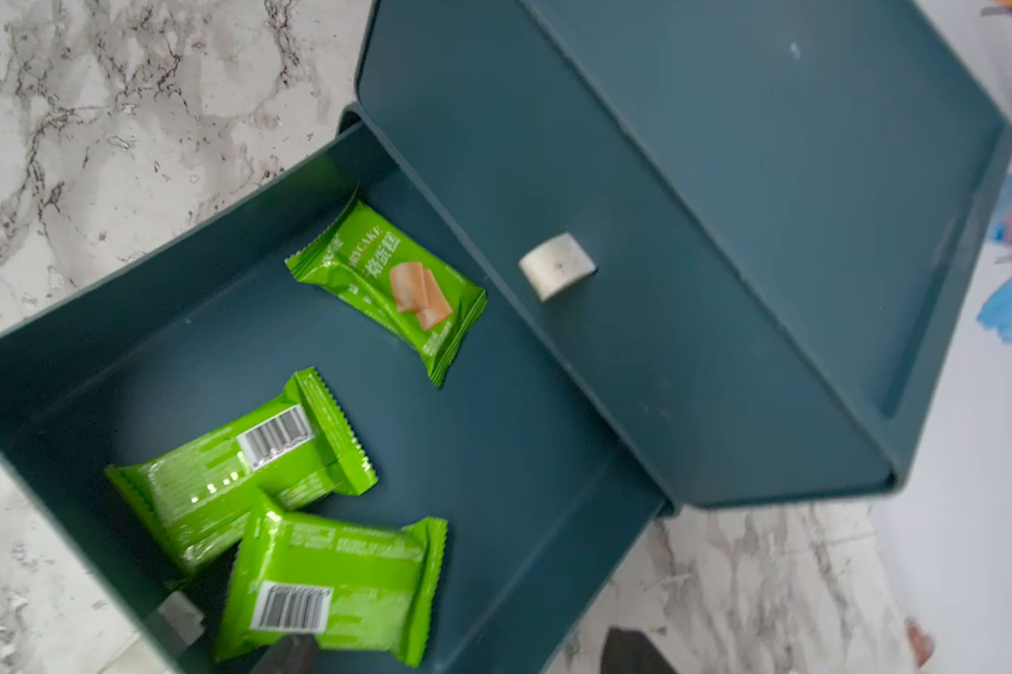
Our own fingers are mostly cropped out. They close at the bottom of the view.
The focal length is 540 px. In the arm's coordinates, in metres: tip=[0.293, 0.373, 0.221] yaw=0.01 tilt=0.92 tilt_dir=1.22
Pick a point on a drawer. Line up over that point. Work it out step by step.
Drawer: pixel (190, 354)
Where the gripper would land: (315, 629)
Gap right in the image ~ -0.056 m
Gap up in the image ~ 0.095 m
Image right, in the arm's axes = (cos(yaw), sin(yaw)) = (cos(0.01), sin(0.01)) = (1.000, 0.010)
Image up, in the arm's axes = (-sin(yaw), cos(yaw)) = (-0.010, 1.000)
Move = gap right * image right + gap up * image up = -0.056 * (1.000, 0.010) + 0.095 * (-0.010, 1.000) = (-0.057, 0.094) m
New position = tip + move = (0.293, 0.373) + (-0.057, 0.094) = (0.236, 0.467) m
Distance to move = sqrt((-0.057)**2 + 0.094**2) = 0.110 m
Lined up already (within 0.02 m)? 0.110 >= 0.02, so no
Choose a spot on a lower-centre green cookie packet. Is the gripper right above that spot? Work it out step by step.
Lower-centre green cookie packet: pixel (331, 580)
Where the gripper would land: (315, 629)
Gap right in the image ~ 0.004 m
Gap up in the image ~ 0.015 m
Image right, in the arm's axes = (cos(yaw), sin(yaw)) = (cos(0.01), sin(0.01)) = (1.000, 0.010)
Image up, in the arm's axes = (-sin(yaw), cos(yaw)) = (-0.010, 1.000)
Move = gap right * image right + gap up * image up = 0.004 * (1.000, 0.010) + 0.015 * (-0.010, 1.000) = (0.004, 0.015) m
New position = tip + move = (0.293, 0.373) + (0.004, 0.015) = (0.297, 0.388) m
Distance to move = sqrt(0.004**2 + 0.015**2) = 0.016 m
Lined up (within 0.02 m)? 0.016 < 0.02, so yes
